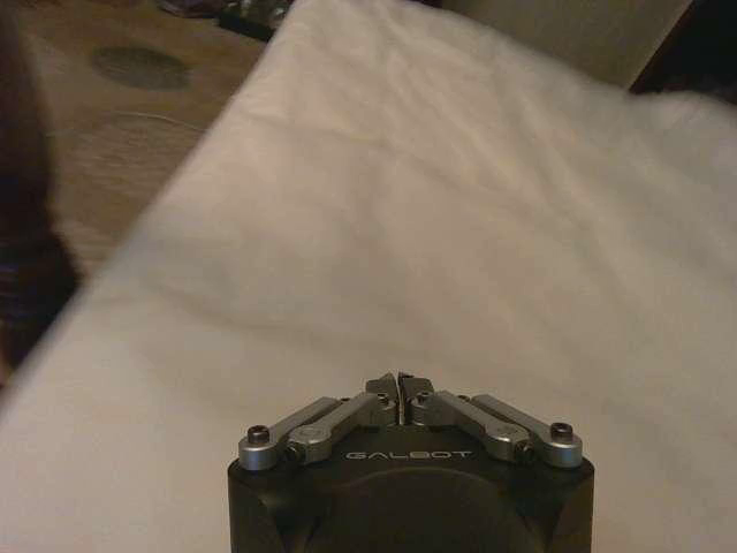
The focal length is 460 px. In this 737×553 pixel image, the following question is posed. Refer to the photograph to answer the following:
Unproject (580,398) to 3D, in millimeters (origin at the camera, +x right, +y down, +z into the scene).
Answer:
(190, 104, 407)

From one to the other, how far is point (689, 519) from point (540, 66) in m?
1.23

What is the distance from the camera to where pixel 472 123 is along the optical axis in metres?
0.77

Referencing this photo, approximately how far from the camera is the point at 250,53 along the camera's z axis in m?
2.26

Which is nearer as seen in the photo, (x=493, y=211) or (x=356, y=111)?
(x=493, y=211)

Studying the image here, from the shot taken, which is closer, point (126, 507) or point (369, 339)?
point (126, 507)

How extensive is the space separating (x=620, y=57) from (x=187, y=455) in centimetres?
385.1

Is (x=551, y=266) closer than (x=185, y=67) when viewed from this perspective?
Yes

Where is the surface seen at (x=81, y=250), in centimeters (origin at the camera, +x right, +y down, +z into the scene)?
(-71.6, -7.9, 111.3)

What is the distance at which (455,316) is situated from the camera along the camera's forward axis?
16.76 inches

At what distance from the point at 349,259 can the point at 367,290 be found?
0.04m

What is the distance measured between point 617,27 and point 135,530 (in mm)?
3818

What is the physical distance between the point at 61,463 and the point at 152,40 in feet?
7.54

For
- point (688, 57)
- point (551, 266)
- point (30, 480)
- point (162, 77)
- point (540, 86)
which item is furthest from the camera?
point (688, 57)

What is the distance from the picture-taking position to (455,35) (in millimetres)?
1178

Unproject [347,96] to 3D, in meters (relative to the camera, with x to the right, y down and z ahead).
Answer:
(-0.035, -0.281, 0.683)

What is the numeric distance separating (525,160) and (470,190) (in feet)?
0.67

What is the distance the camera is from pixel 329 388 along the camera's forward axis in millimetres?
325

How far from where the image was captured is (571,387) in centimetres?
41.3

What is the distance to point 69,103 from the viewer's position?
1.52m

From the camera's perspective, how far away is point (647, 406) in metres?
0.44

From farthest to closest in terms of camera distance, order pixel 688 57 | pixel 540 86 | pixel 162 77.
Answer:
pixel 688 57
pixel 162 77
pixel 540 86

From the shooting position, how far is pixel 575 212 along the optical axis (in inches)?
25.99
